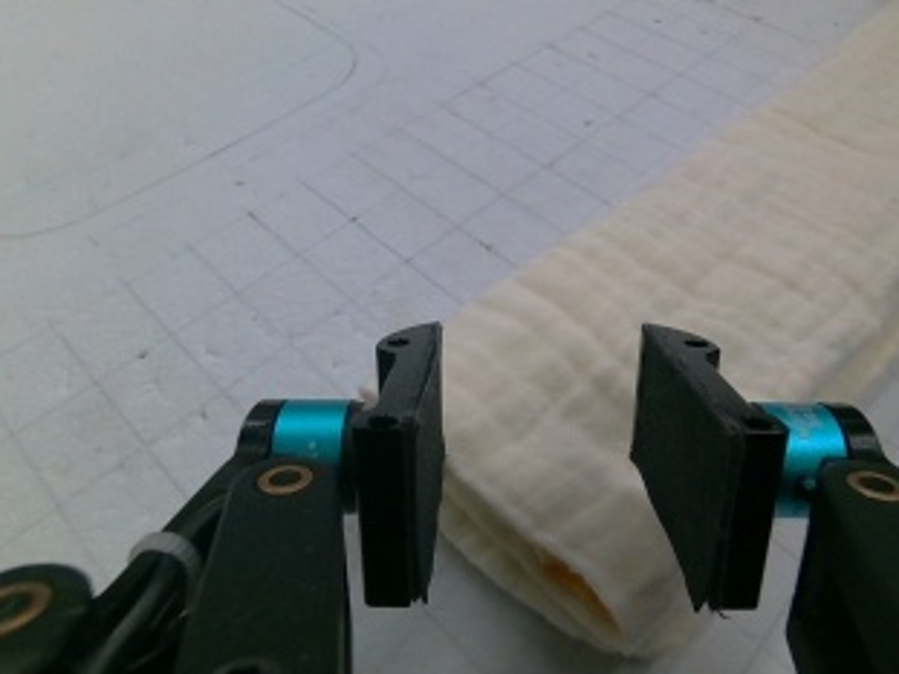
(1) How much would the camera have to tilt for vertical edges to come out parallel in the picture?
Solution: approx. 53 deg
